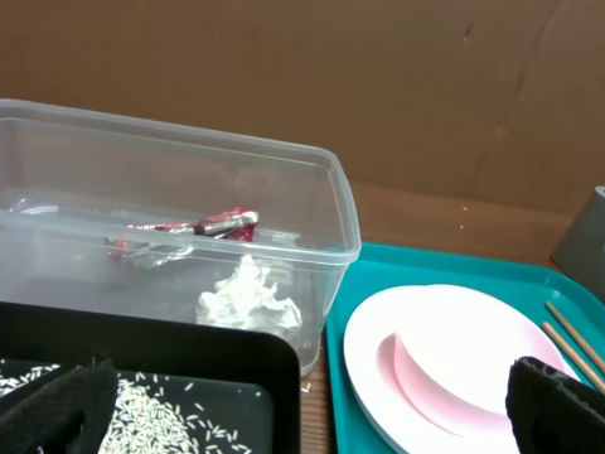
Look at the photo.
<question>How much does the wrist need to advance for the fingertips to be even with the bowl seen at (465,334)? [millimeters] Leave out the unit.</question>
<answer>191</answer>
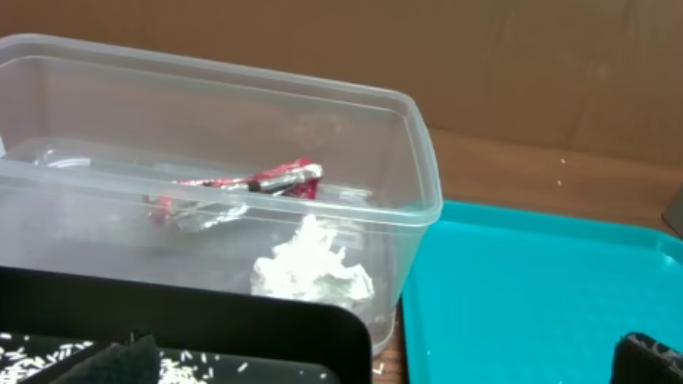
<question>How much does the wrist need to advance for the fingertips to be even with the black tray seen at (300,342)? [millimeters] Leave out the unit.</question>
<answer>135</answer>
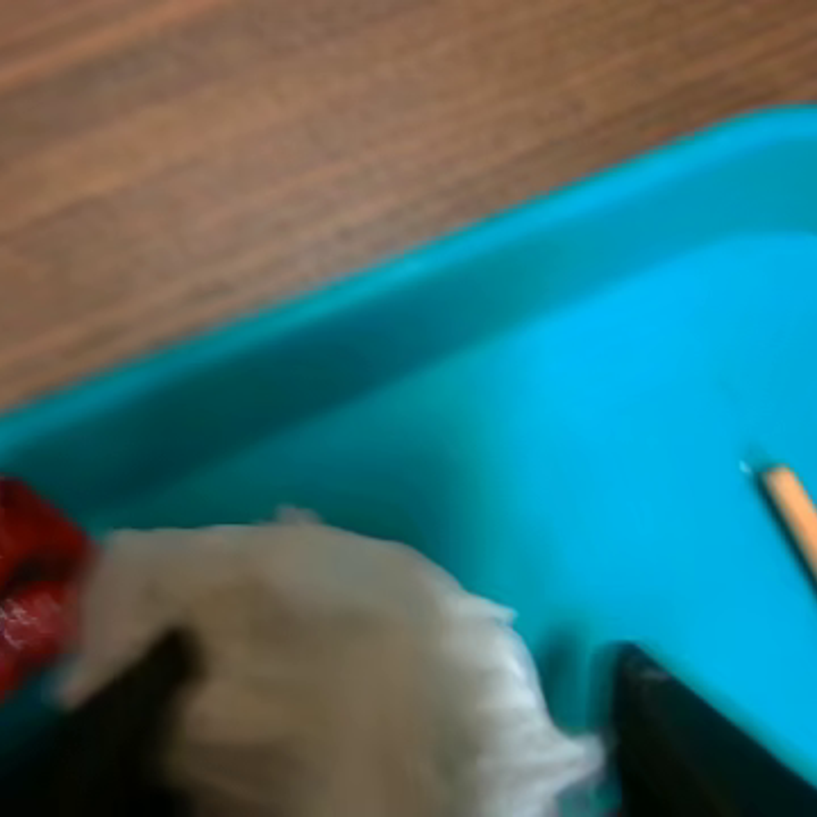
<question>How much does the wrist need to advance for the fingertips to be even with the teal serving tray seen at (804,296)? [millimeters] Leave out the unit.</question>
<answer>49</answer>
